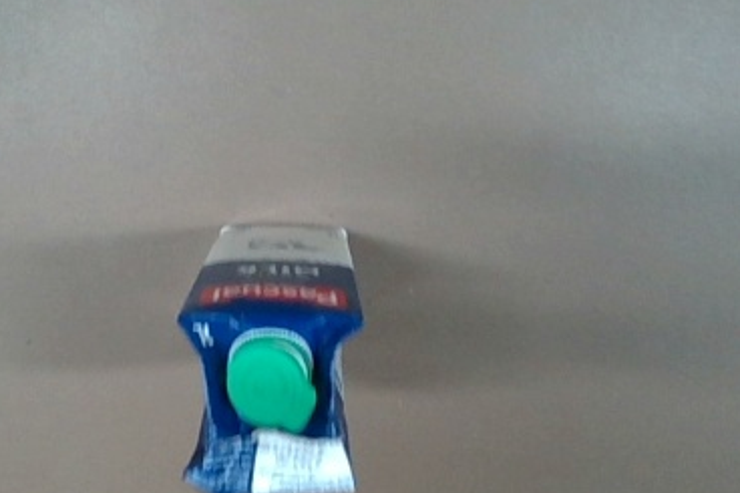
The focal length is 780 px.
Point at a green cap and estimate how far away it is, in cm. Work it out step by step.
Location: (266, 381)
Edge pixels: (271, 331), (271, 427)
Apparent span = 427 - 331 = 96 px
Actual span ≈ 3.5 cm
Distance = focal length × actual span / apparent span = 780 × 3.5 / 96 = 28.4 cm
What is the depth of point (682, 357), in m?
0.48
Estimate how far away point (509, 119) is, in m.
0.45
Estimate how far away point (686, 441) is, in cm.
50.0
